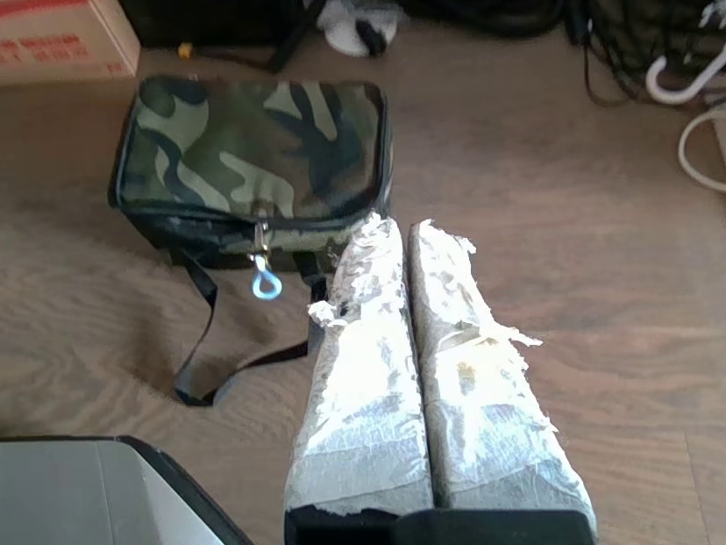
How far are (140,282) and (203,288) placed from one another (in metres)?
0.157

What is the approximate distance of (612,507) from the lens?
0.651 meters

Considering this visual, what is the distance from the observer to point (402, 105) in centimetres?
89.5

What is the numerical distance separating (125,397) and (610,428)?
618 mm

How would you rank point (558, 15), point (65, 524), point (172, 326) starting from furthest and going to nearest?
point (558, 15) > point (172, 326) > point (65, 524)

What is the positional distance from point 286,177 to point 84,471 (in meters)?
0.367

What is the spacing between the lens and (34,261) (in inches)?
32.66

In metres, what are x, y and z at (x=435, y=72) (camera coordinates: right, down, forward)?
(0.116, -0.324, 0.918)

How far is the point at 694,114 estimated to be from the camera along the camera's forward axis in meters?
0.850

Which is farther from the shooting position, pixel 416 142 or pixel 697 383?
pixel 416 142

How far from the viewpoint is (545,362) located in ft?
2.365

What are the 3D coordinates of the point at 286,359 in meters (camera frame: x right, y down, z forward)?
(-0.102, 0.114, 0.737)

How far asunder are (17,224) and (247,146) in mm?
443

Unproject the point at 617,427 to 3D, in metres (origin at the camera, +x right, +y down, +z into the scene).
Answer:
(0.308, 0.188, 0.684)

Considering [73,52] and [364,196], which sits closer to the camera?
[364,196]

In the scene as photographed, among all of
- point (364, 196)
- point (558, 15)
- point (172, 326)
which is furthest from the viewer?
point (558, 15)

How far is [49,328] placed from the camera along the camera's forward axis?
2.574 ft

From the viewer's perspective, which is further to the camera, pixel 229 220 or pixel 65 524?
pixel 229 220

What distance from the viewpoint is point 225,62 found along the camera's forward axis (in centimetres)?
95.3

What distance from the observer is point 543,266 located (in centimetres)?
77.3

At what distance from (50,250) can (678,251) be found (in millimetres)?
899

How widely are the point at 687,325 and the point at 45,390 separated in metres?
0.853

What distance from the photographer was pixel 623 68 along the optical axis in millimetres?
886
